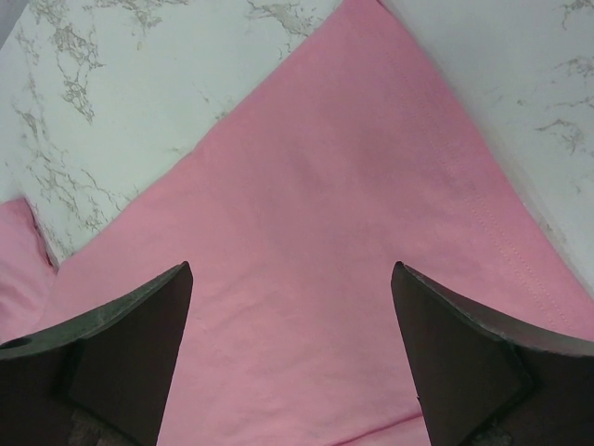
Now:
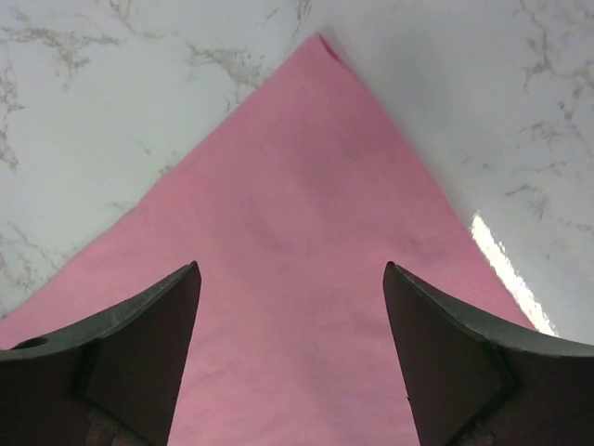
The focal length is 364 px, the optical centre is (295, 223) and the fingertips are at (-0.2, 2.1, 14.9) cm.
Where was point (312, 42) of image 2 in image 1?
out of view
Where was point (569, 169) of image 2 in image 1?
out of view
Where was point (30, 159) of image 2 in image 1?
[104, 111]
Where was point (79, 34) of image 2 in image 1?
out of view
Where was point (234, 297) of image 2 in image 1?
[275, 233]
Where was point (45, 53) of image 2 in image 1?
[124, 16]
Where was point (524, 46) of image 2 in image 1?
out of view
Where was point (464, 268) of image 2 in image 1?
[494, 201]
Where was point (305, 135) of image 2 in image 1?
[349, 79]
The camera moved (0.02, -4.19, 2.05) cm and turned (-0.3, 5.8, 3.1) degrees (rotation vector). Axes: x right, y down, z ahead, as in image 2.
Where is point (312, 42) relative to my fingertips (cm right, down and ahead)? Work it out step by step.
Same point in image 1: out of view, so can't triangulate
Depth ≈ 19.4 cm
Right of the camera = (x − centre x) × depth / focal length = (312 − 295) × 19.4 / 364 = 0.9 cm
Down from the camera = (y − centre y) × depth / focal length = (42 − 223) × 19.4 / 364 = -9.6 cm
Offset = (right, down, depth) − fingertips = (0.9, -9.6, 19.4) − (-0.2, 2.1, 14.9) = (1.1, -11.7, 4.5) cm
Is that point where the fingertips would close? no
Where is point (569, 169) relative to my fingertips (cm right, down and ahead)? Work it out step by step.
Same point in image 1: out of view, so can't triangulate
Depth ≈ 16.7 cm
Right of the camera ≈ 12.8 cm
Down from the camera ≈ -2.5 cm
Offset = (right, down, depth) − fingertips = (12.8, -2.5, 16.7) − (-0.2, 2.1, 14.9) = (13.0, -4.6, 1.8) cm
Is that point where the fingertips would close? no
